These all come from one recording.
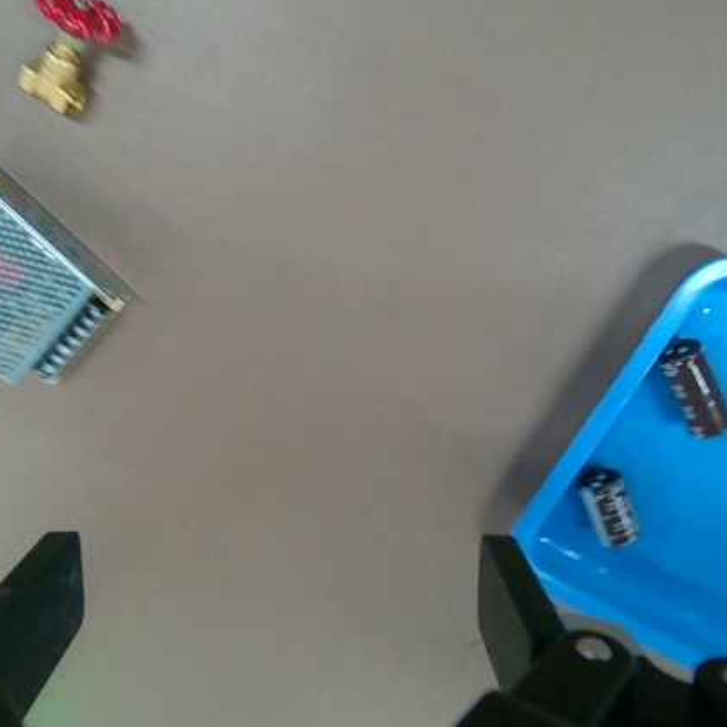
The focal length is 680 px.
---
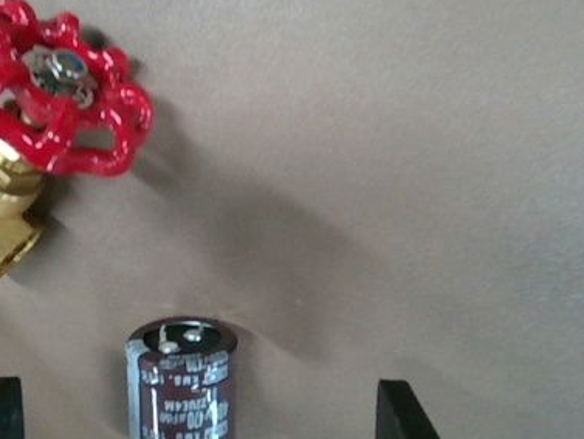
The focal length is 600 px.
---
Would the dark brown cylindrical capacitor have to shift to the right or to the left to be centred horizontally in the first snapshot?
left
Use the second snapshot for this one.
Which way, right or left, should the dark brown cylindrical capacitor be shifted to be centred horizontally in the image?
right
